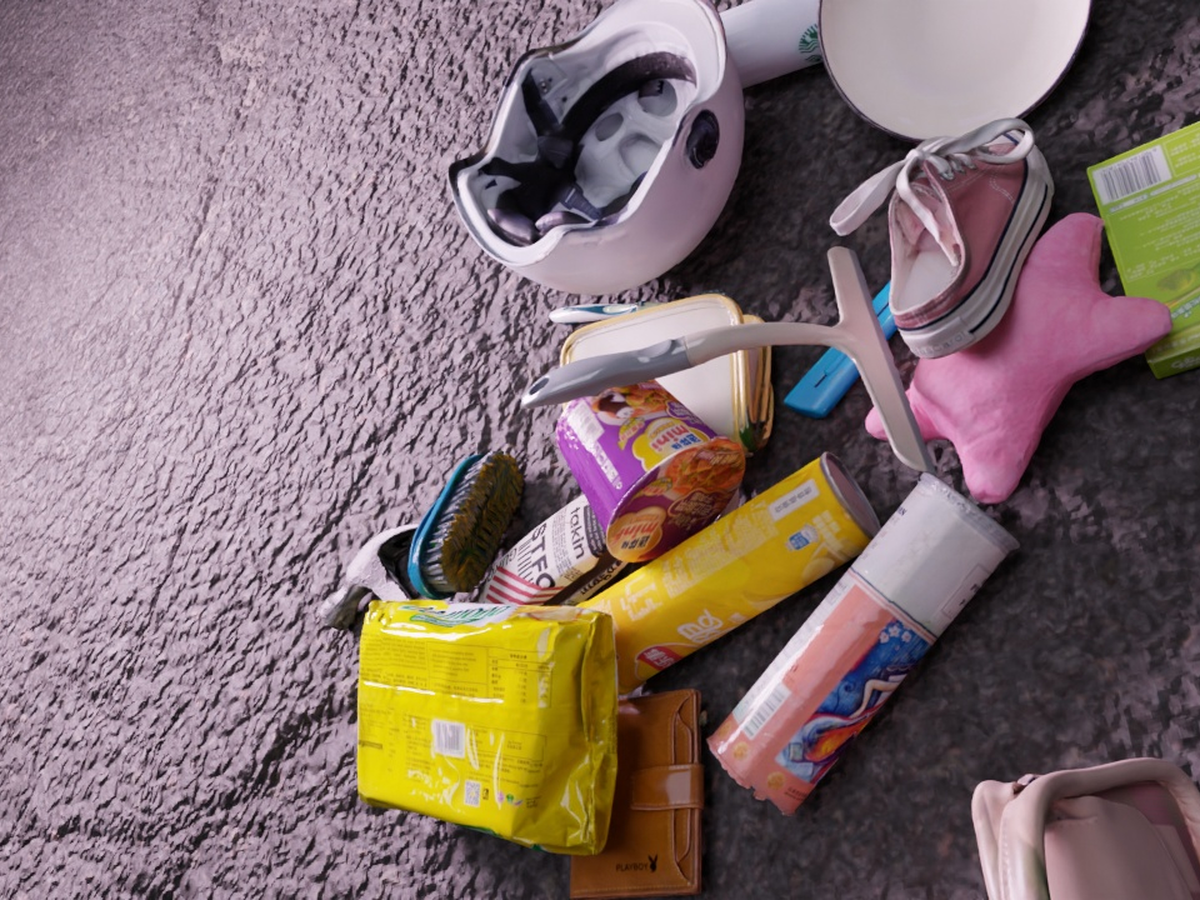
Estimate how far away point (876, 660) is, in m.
0.662
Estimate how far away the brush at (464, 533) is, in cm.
92.8
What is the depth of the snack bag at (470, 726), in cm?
78.9
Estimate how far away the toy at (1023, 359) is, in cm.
72.3
